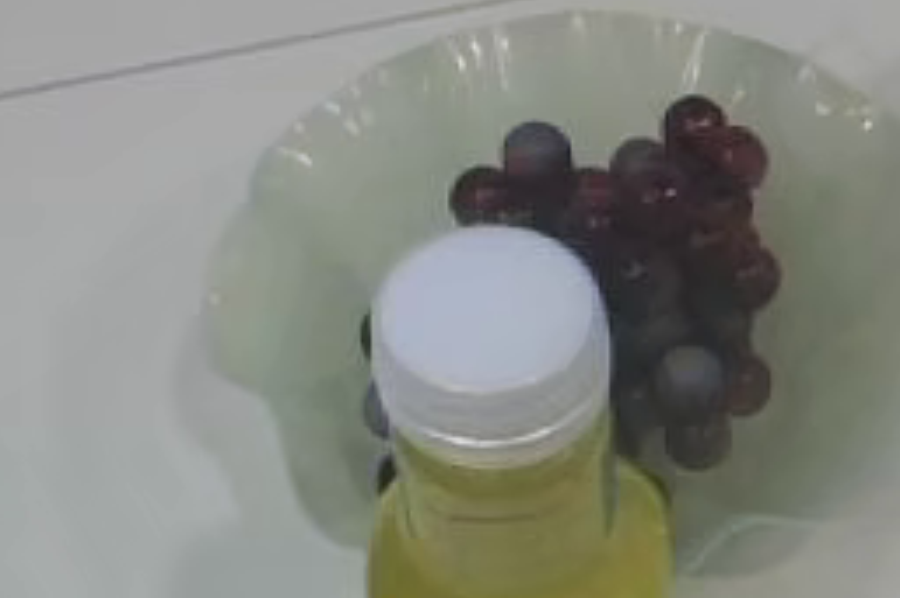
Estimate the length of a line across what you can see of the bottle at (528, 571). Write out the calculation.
Real size: about 5.9 cm
Opposite edges: (369, 571), (670, 571)
Apparent size = 670 - 369 = 301 px
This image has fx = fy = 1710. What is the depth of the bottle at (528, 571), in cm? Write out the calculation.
Distance = focal length * real size / apparent size = 1710 * 5.9 / 301 = 33.5 cm
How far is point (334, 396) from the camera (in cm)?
48.1
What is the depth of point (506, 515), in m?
0.308
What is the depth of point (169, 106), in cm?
60.9
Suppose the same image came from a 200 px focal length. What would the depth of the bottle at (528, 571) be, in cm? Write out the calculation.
Distance = focal length * real size / apparent size = 200 * 5.9 / 301 = 3.9 cm
